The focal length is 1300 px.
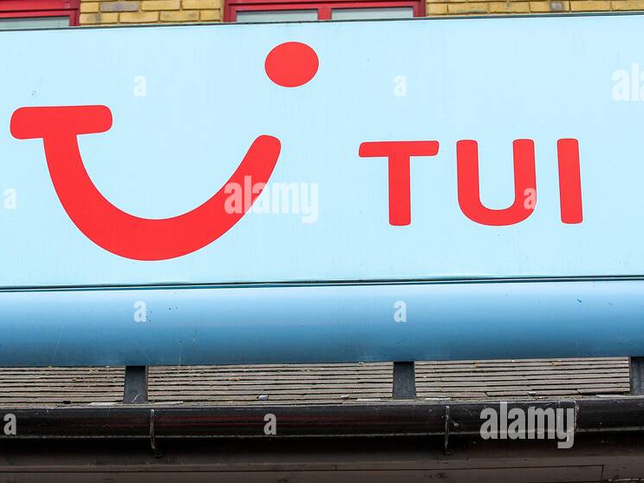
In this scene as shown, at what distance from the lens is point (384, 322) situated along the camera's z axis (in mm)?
6153

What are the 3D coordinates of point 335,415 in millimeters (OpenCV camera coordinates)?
(63, 802, 5972)

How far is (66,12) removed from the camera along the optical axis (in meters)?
8.50

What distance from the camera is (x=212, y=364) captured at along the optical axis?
636 centimetres

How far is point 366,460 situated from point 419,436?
0.31 m

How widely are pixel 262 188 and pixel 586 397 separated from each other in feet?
6.10

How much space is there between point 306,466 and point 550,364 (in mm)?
1514

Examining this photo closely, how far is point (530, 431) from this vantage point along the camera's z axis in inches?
235

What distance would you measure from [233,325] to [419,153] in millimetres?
1291

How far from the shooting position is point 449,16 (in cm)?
695

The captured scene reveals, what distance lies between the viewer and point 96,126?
6.63m

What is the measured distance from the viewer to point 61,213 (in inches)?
253

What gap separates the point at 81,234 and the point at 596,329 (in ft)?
8.31

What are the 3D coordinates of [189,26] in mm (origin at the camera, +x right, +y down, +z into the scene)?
(-702, -1138, 6836)

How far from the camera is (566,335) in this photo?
20.2ft

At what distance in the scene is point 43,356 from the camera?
6.20 m

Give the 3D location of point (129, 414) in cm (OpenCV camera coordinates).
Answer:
(-90, 81, 602)

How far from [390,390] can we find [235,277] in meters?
0.97
